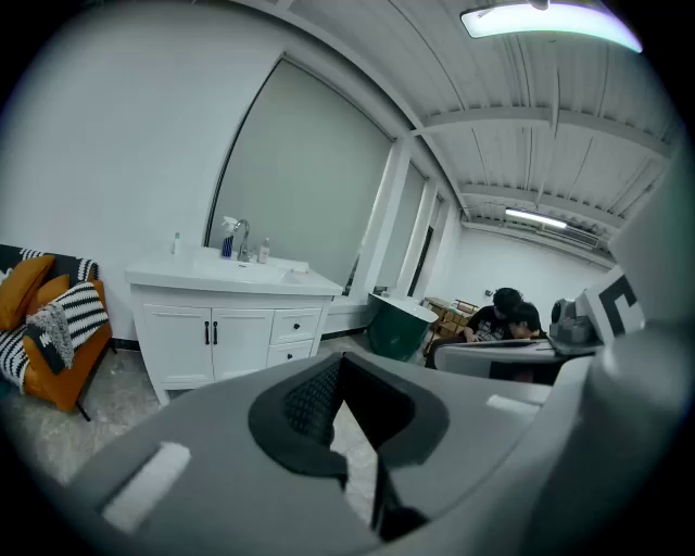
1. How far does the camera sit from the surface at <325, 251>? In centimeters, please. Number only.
164.3
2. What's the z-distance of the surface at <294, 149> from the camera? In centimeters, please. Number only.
110.6
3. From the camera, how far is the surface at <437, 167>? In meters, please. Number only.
2.233
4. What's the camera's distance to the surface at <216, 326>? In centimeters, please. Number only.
59.4
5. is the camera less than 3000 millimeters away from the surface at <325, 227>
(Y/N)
Y
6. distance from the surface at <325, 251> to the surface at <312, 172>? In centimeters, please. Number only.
75.7
